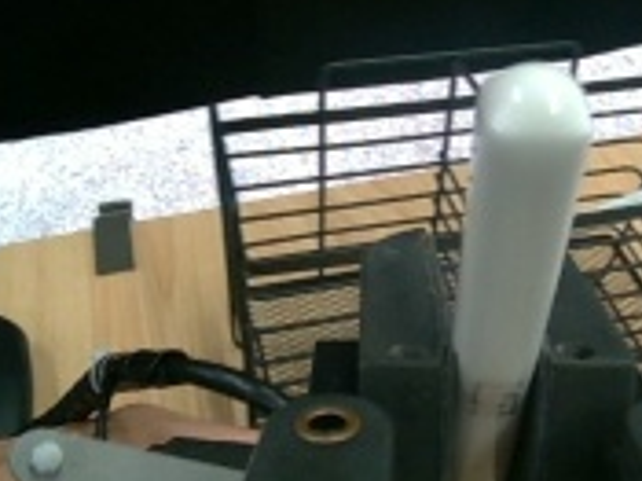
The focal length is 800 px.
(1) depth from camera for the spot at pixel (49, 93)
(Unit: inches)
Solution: 48.0 in.
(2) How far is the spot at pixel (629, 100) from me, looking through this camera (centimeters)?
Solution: 164.7 cm.
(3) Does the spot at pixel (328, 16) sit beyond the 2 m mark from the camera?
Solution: Nope.
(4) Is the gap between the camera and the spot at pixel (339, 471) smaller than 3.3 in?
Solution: Yep.
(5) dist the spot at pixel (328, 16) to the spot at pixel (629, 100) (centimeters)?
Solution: 75.6 cm.
